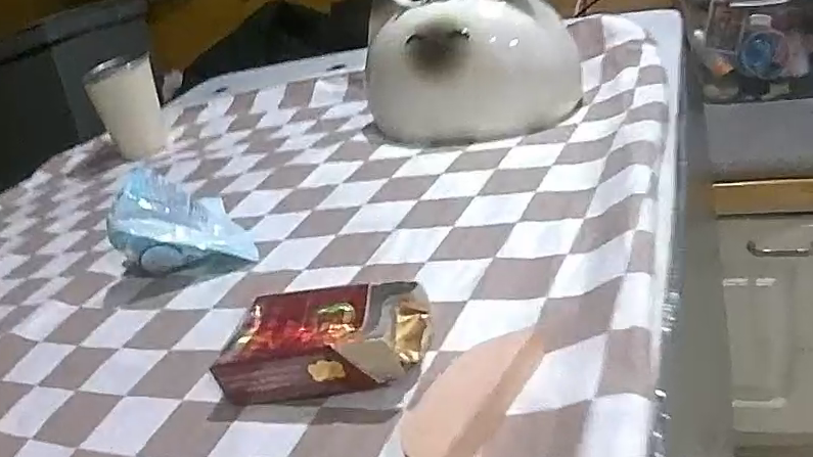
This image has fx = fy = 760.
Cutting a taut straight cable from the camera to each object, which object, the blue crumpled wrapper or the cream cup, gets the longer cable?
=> the cream cup
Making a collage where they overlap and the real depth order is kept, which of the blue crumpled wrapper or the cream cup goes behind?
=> the cream cup
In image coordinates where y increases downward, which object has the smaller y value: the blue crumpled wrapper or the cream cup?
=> the cream cup
